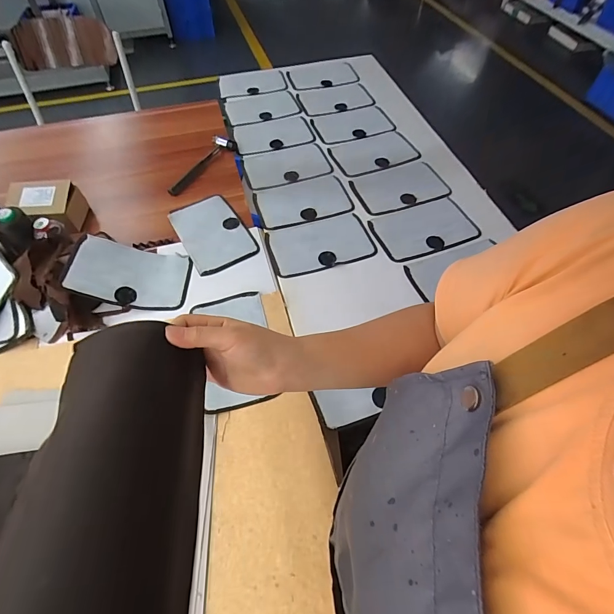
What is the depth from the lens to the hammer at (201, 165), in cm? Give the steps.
Edges: (168, 193), (235, 142)
Real span across the line of sight ~ 21.8 cm
Span in pixels = sqrt((235 - 168)**2 + (193 - 142)**2) = 84 px
Focal length ~ 370 px
Depth = focal length * real span / span in pixels = 370 * 21.8 / 84 = 96.0 cm
